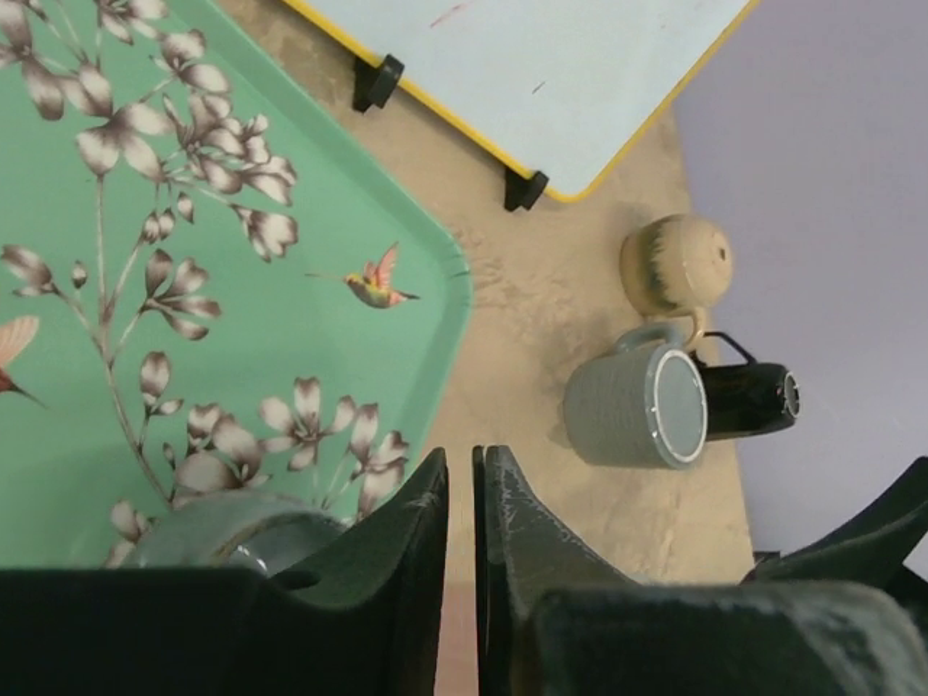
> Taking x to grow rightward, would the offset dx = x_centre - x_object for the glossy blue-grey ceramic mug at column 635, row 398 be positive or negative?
negative
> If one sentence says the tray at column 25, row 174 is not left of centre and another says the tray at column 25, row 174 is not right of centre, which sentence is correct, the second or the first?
the second
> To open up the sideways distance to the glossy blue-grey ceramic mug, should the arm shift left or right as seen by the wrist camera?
left
